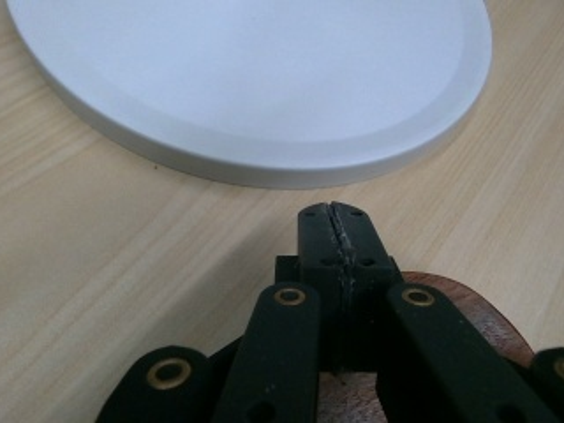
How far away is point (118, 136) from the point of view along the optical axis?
0.429 feet

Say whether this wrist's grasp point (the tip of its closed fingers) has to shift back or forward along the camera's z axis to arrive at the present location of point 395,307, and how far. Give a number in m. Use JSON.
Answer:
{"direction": "back", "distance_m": 0.046}

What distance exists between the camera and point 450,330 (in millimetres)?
61

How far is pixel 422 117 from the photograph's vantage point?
0.148 metres

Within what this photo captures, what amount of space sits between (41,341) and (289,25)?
14.4 cm

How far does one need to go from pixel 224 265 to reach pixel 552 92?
0.592ft

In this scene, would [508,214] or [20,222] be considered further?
[508,214]

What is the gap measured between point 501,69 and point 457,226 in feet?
0.320

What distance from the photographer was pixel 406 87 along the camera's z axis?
15.5 cm

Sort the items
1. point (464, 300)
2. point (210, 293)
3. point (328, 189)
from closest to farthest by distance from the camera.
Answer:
point (464, 300)
point (210, 293)
point (328, 189)

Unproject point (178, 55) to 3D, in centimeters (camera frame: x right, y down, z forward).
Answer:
(-3.8, -5.8, 14.4)

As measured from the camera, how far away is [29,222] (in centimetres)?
11.8

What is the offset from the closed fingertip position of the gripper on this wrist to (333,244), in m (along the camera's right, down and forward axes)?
(-0.002, 0.000, -0.029)

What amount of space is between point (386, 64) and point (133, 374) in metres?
0.149

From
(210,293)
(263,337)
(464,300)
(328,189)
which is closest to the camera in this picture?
(263,337)

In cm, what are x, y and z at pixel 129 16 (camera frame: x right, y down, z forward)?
(-5.8, -7.5, 14.8)

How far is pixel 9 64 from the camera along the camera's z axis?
142 mm

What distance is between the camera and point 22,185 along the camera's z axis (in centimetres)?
12.3

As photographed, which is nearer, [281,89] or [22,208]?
[22,208]

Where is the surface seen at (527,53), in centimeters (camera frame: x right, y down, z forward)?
(12.8, -8.2, 19.3)

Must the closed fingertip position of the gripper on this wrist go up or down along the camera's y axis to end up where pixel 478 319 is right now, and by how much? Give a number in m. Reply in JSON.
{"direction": "down", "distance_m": 0.019}

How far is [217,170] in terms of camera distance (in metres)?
0.129

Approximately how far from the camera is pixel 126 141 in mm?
131

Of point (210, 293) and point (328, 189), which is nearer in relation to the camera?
point (210, 293)

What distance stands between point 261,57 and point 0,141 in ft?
0.311

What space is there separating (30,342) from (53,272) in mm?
20

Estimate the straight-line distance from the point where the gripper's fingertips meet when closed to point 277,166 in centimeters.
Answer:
3.1
